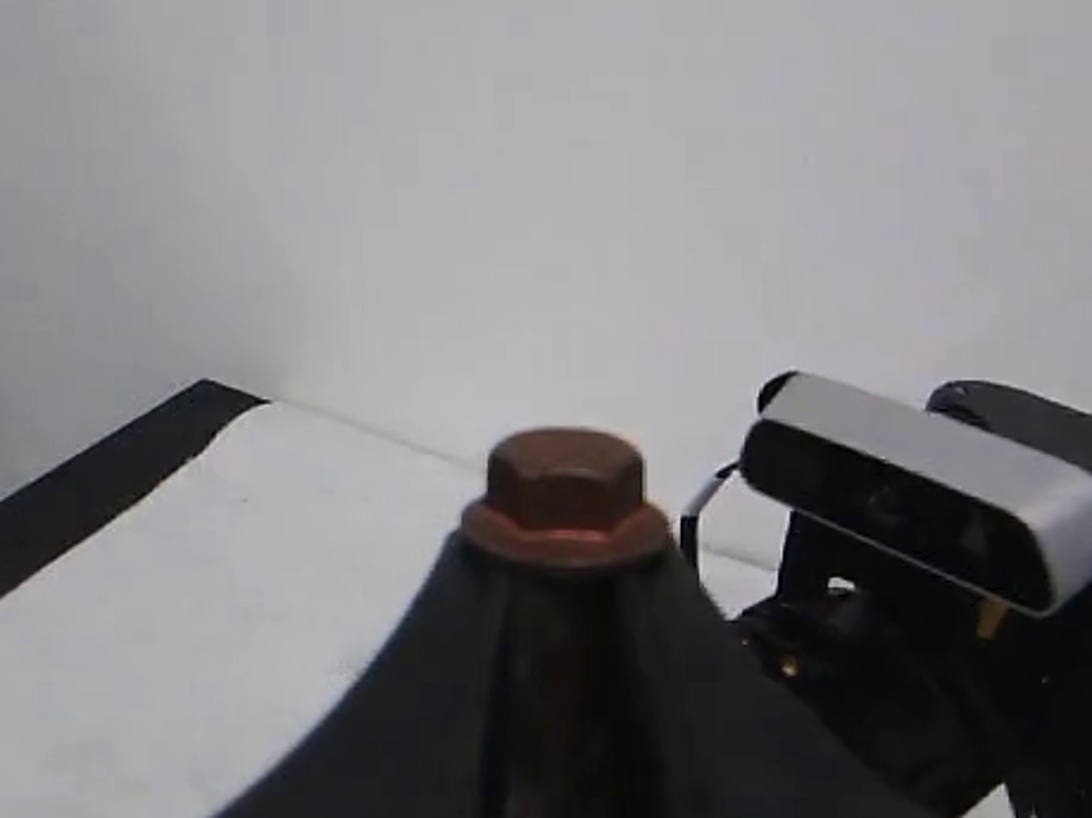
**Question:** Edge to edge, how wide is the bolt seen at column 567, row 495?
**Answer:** 15 millimetres

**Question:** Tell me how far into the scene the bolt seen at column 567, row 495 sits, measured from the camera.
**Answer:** 107 millimetres

